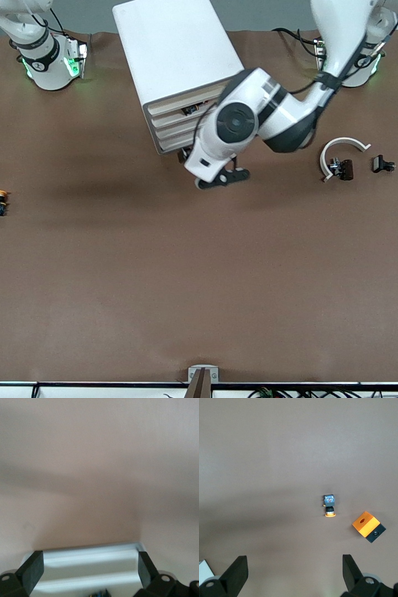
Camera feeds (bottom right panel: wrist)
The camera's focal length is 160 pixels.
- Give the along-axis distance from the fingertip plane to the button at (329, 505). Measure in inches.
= 16
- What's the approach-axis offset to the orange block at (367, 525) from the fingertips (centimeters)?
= 36
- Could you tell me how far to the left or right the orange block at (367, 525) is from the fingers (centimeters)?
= 22 to the right
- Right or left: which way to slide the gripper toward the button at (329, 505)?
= right
